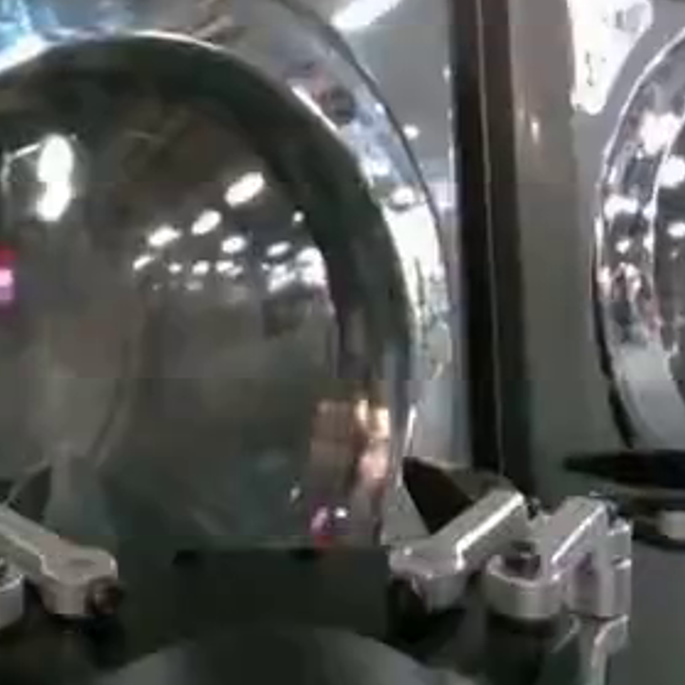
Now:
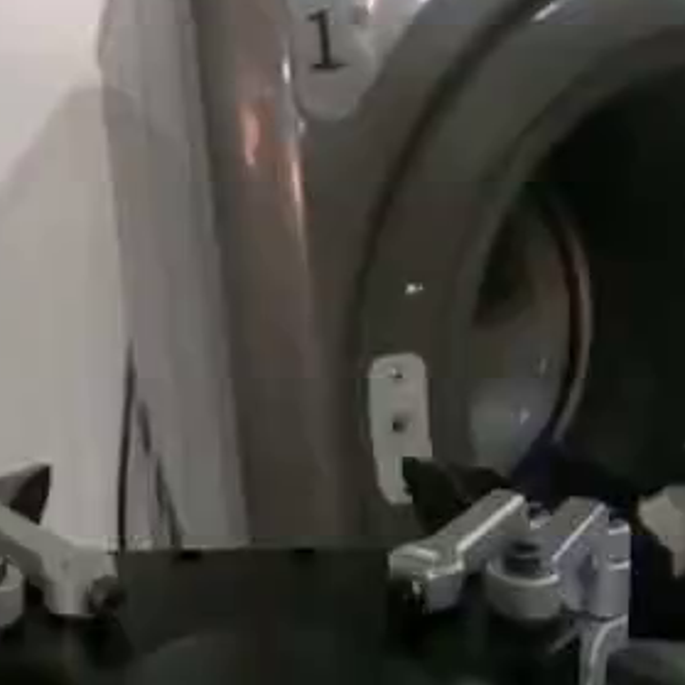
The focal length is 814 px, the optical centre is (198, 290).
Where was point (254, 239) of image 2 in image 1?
out of view
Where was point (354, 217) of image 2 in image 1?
out of view
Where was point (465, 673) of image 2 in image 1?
on the gripper
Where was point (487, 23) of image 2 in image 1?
out of view
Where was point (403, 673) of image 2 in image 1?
on the gripper
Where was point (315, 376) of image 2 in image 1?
out of view
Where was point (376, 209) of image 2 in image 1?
out of view
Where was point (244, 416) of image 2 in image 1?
out of view
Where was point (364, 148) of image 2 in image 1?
out of view
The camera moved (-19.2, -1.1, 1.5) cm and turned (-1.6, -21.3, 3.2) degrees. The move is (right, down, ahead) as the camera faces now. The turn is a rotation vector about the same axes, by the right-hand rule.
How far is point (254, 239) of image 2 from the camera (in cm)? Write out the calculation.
Same point in image 1: out of view, so can't triangulate
Depth by eye ≈ 43.3 cm
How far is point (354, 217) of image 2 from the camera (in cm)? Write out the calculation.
Same point in image 1: out of view, so can't triangulate
Depth by eye ≈ 42.8 cm
